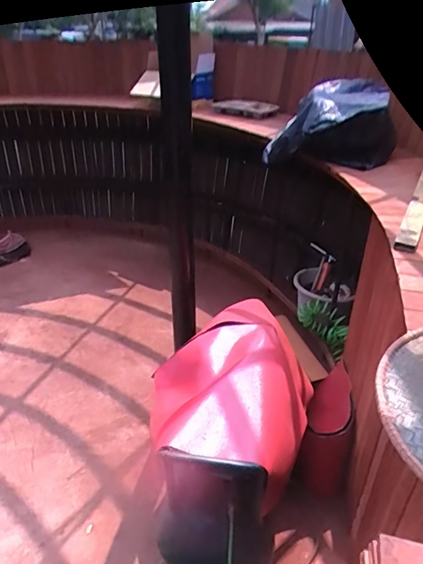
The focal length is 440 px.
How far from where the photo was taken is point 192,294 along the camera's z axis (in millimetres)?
1527

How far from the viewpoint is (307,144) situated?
1.612m

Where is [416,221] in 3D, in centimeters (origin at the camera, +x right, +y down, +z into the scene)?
(51.4, -15.3, 109.8)

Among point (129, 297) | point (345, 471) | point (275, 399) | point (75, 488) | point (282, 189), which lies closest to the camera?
point (275, 399)

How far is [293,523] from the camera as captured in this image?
129.1cm

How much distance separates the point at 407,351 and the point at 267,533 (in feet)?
2.761

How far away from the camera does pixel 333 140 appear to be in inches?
62.01

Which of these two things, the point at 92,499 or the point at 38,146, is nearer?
the point at 92,499

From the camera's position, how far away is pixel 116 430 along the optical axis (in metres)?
1.646

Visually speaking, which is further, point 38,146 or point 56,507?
point 38,146

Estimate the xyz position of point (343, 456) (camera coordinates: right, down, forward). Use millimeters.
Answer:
(389, 515, 1290)

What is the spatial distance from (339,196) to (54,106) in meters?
1.584

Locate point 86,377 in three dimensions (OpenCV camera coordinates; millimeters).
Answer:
(-527, 402, 1840)

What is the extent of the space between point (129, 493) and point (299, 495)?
547 millimetres

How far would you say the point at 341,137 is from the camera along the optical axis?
1.558m

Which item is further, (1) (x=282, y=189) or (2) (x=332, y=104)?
(1) (x=282, y=189)

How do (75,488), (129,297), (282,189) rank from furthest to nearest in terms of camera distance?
(129,297) → (282,189) → (75,488)

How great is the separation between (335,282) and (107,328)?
1098 mm

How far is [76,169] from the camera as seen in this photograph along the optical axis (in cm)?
262.0

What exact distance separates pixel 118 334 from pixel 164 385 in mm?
890

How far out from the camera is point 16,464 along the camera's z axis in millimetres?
1494

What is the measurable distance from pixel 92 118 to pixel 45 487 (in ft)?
6.536

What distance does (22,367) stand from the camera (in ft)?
6.326
